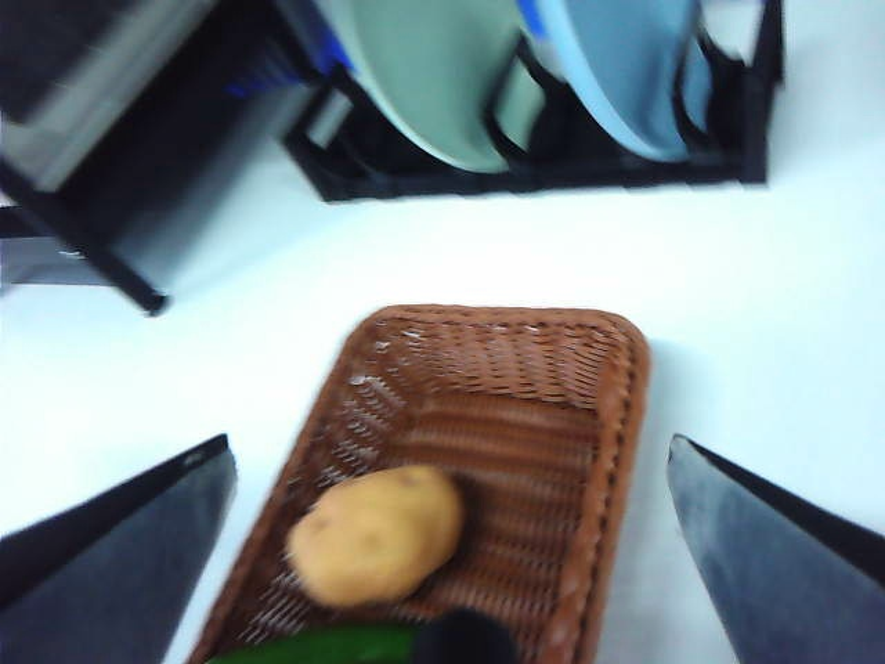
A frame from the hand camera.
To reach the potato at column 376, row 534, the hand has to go left.
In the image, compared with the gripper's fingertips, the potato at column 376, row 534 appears lower.
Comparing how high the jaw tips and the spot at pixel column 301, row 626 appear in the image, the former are higher.
